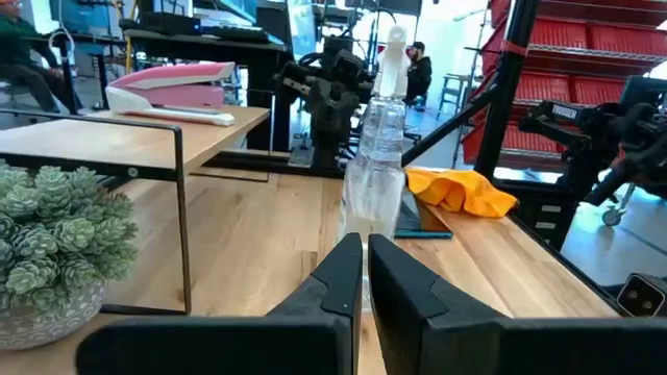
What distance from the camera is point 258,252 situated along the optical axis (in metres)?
0.439

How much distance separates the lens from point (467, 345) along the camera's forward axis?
43 millimetres

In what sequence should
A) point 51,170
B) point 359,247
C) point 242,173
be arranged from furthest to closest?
point 242,173, point 51,170, point 359,247

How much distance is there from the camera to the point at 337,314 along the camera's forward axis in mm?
57

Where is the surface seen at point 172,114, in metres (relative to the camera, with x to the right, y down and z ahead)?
(-0.218, -0.102, 0.447)

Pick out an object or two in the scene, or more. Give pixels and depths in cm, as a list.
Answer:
- cloth (458,193): 63.8 cm

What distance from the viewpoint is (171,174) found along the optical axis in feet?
0.834

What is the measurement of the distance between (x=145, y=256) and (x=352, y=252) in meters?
0.398

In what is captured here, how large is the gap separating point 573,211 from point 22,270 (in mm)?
1013

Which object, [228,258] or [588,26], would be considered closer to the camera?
[228,258]

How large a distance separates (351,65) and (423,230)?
298 mm

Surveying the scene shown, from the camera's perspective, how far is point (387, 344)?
8.0cm

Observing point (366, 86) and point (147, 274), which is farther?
point (366, 86)

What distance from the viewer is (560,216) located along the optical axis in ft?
2.770

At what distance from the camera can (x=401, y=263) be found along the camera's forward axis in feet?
0.268

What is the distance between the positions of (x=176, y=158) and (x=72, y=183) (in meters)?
0.068

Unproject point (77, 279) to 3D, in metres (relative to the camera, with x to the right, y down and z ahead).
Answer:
(-0.170, 0.059, 0.219)

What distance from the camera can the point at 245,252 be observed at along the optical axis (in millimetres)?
436
